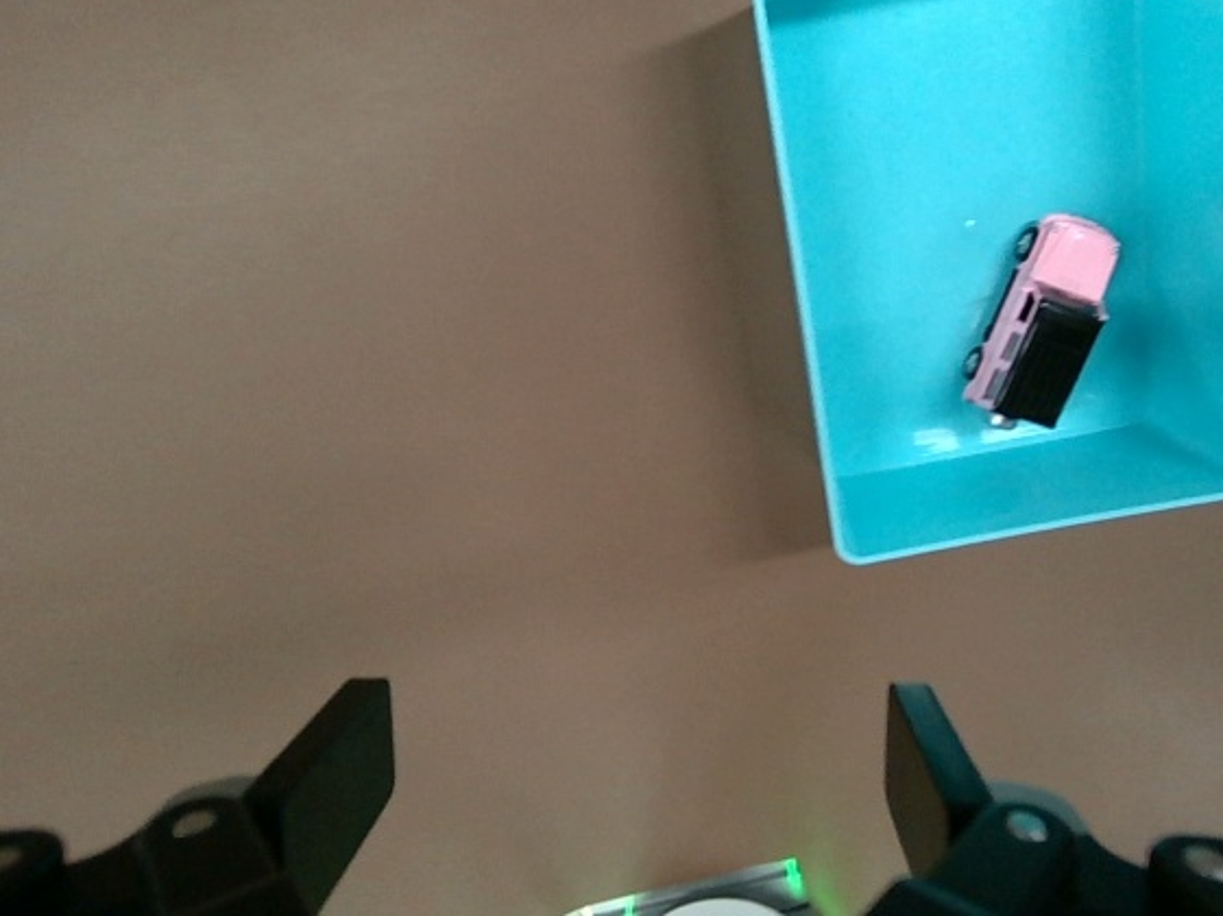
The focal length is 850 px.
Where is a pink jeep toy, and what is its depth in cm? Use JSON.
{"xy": [1025, 369], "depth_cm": 49.3}
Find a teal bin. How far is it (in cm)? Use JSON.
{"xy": [986, 66], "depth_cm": 49.0}
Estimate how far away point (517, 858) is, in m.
0.649
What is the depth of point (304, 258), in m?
0.514
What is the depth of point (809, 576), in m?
0.587
